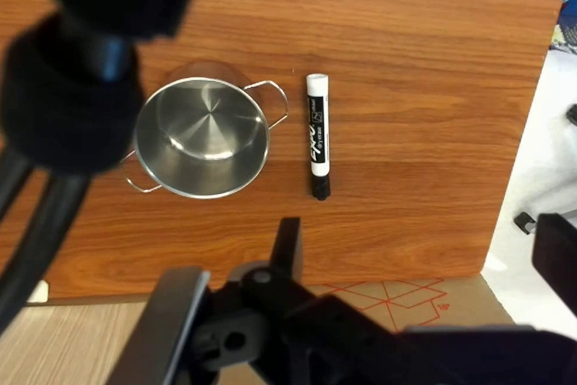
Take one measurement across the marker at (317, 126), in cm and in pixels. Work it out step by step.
Real size ≈ 11.8 cm
Edges: (317, 73), (319, 200)
Apparent size = sqrt((319 - 317)^2 + (200 - 73)^2) = 127 px
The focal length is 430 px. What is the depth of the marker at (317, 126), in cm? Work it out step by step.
Depth = focal length * real size / apparent size = 430 * 11.8 / 127 = 40.0 cm
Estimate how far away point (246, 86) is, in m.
0.35
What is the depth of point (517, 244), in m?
1.57
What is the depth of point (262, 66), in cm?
36.1
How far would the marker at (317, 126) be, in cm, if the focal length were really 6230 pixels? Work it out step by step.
Depth = focal length * real size / apparent size = 6230 * 11.8 / 127 = 578.9 cm
